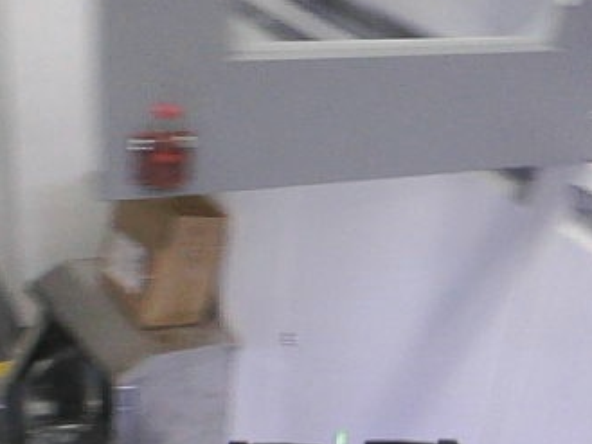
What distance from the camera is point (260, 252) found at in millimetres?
1300

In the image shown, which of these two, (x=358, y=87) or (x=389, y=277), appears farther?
(x=389, y=277)

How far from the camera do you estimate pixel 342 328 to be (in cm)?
111.2

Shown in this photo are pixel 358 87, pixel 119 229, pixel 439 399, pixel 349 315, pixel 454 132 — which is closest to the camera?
pixel 358 87

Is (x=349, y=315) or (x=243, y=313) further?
(x=243, y=313)

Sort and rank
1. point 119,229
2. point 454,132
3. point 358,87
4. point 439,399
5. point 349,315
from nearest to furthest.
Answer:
point 358,87 < point 454,132 < point 439,399 < point 349,315 < point 119,229

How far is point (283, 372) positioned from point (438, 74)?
2.368 feet

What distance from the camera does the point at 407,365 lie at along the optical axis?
99.1 cm

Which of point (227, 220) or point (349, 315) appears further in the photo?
point (227, 220)

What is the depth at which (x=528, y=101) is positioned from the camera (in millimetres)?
693

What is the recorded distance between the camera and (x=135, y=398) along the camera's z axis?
1.35m

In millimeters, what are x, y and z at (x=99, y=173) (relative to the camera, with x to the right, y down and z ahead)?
(-121, -30, 563)

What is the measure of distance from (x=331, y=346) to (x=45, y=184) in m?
0.79

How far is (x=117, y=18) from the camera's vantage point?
553 millimetres

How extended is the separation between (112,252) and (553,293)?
869mm

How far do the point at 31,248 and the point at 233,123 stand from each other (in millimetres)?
1240

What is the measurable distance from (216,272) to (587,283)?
2.485 ft

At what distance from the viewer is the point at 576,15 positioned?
26.02 inches

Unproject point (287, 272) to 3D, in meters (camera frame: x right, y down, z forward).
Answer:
(-0.012, 0.070, 1.233)

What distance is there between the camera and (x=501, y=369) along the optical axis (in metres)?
0.85

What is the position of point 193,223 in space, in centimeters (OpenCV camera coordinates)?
(-15.2, 0.3, 133.5)

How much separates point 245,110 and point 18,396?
3.156 ft

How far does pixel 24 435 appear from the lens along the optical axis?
1.44 m
